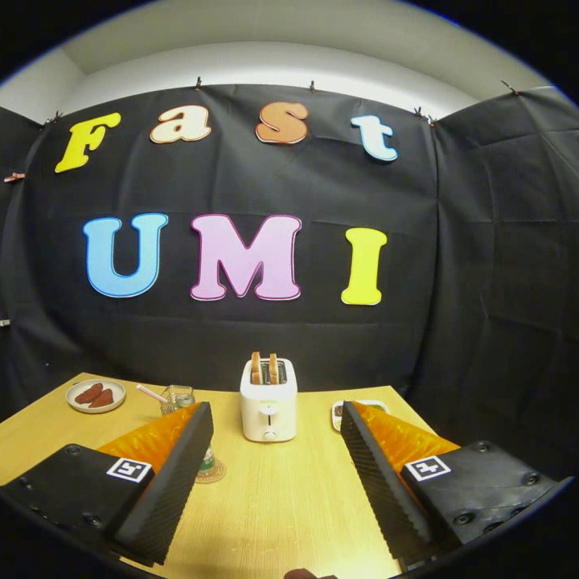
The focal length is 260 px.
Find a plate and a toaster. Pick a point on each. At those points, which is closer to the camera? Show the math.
Plate: pixel (97, 408), depth ≈ 53.8 cm
Toaster: pixel (268, 400), depth ≈ 48.9 cm
Compare the depths: 48.9 < 53.8
Answer: toaster
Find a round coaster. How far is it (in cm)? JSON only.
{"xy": [213, 474], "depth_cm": 39.6}
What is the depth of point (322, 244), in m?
0.836
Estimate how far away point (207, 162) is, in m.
0.766
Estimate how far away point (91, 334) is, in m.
0.779
